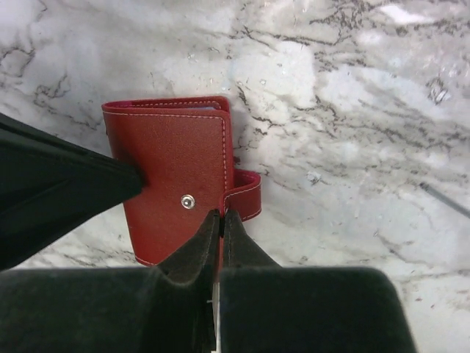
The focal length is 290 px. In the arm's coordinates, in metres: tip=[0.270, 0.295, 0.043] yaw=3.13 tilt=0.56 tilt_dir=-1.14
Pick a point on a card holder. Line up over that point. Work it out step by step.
Card holder: at (177, 139)
Going straight down, the gripper lands at: (240, 194)
Offset right in the image ≈ -0.027 m
Offset up in the image ≈ 0.037 m
Image right, in the arm's axes = (cos(yaw), sin(yaw)) = (cos(3.13), sin(3.13)) = (-1.000, 0.012)
Image up, in the arm's axes = (-sin(yaw), cos(yaw)) = (-0.012, -1.000)
Move = offset right * image right + offset up * image up = -0.027 * (-1.000, 0.012) + 0.037 * (-0.012, -1.000) = (0.027, -0.037) m
Target = tip + move = (0.270, 0.295) + (0.027, -0.037) = (0.297, 0.258) m
Distance to move = sqrt(0.027^2 + (-0.037)^2) = 0.046 m
Already lined up (within 0.02 m)? 0.046 >= 0.02, so no
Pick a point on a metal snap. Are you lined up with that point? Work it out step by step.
Metal snap: at (188, 201)
Going straight down, the gripper lands at: (240, 194)
Offset right in the image ≈ -0.025 m
Offset up in the image ≈ 0.002 m
Image right, in the arm's axes = (cos(yaw), sin(yaw)) = (cos(3.13), sin(3.13)) = (-1.000, 0.012)
Image up, in the arm's axes = (-sin(yaw), cos(yaw)) = (-0.012, -1.000)
Move = offset right * image right + offset up * image up = -0.025 * (-1.000, 0.012) + 0.002 * (-0.012, -1.000) = (0.025, -0.002) m
Target = tip + move = (0.270, 0.295) + (0.025, -0.002) = (0.295, 0.293) m
Distance to move = sqrt(0.025^2 + (-0.002)^2) = 0.025 m
Lined up (within 0.02 m)? 0.025 >= 0.02, so no
